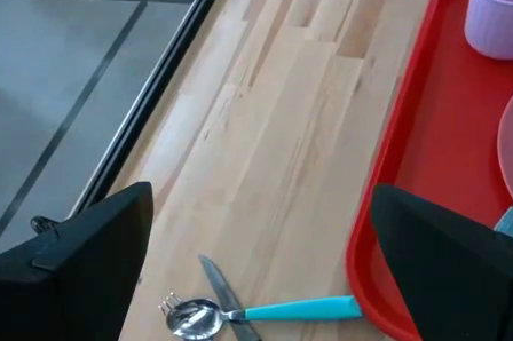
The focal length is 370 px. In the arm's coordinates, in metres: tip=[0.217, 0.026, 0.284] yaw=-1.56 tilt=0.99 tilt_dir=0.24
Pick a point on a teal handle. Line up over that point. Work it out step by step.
Teal handle: pixel (326, 308)
Spot straight below the gripper: (349, 329)
Error right in the image ≈ -0.017 m
Error up in the image ≈ 0.017 m
Image right, in the arm's axes = (cos(yaw), sin(yaw)) = (cos(-1.56), sin(-1.56)) = (0.011, -1.000)
Image up, in the arm's axes = (-sin(yaw), cos(yaw)) = (1.000, 0.011)
Move = error right × image right + error up × image up = -0.017 × (0.011, -1.000) + 0.017 × (1.000, 0.011) = (0.017, 0.017) m
Goal = tip + move = (0.217, 0.026) + (0.017, 0.017) = (0.234, 0.043) m
Length of the move = √(0.017² + 0.017²) = 0.024 m
Lined up already (within 0.02 m)? 0.024 ≥ 0.02, so no
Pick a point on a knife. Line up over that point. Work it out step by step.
Knife: pixel (212, 272)
Spot straight below the gripper: (349, 329)
Error right in the image ≈ -0.137 m
Error up in the image ≈ 0.061 m
Image right, in the arm's axes = (cos(yaw), sin(yaw)) = (cos(-1.56), sin(-1.56)) = (0.011, -1.000)
Image up, in the arm's axes = (-sin(yaw), cos(yaw)) = (1.000, 0.011)
Move = error right × image right + error up × image up = -0.137 × (0.011, -1.000) + 0.061 × (1.000, 0.011) = (0.059, 0.138) m
Goal = tip + move = (0.217, 0.026) + (0.059, 0.138) = (0.276, 0.164) m
Length of the move = √(0.059² + 0.138²) = 0.150 m
Lined up already (within 0.02 m)? 0.150 ≥ 0.02, so no
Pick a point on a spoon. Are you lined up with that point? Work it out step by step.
Spoon: pixel (197, 317)
Spot straight below the gripper: (349, 329)
Error right in the image ≈ -0.150 m
Error up in the image ≈ 0.016 m
Image right, in the arm's axes = (cos(yaw), sin(yaw)) = (cos(-1.56), sin(-1.56)) = (0.011, -1.000)
Image up, in the arm's axes = (-sin(yaw), cos(yaw)) = (1.000, 0.011)
Move = error right × image right + error up × image up = -0.150 × (0.011, -1.000) + 0.016 × (1.000, 0.011) = (0.014, 0.150) m
Goal = tip + move = (0.217, 0.026) + (0.014, 0.150) = (0.231, 0.176) m
Length of the move = √(0.014² + 0.150²) = 0.151 m
Lined up (within 0.02 m)? 0.151 ≥ 0.02, so no
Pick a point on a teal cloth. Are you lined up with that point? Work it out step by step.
Teal cloth: pixel (512, 224)
Spot straight below the gripper: (349, 329)
Error right in the image ≈ 0.155 m
Error up in the image ≈ 0.073 m
Image right, in the arm's axes = (cos(yaw), sin(yaw)) = (cos(-1.56), sin(-1.56)) = (0.011, -1.000)
Image up, in the arm's axes = (-sin(yaw), cos(yaw)) = (1.000, 0.011)
Move = error right × image right + error up × image up = 0.155 × (0.011, -1.000) + 0.073 × (1.000, 0.011) = (0.075, -0.154) m
Goal = tip + move = (0.217, 0.026) + (0.075, -0.154) = (0.292, -0.128) m
Length of the move = √(0.075² + (-0.154)²) = 0.171 m
Lined up (within 0.02 m)? 0.171 ≥ 0.02, so no
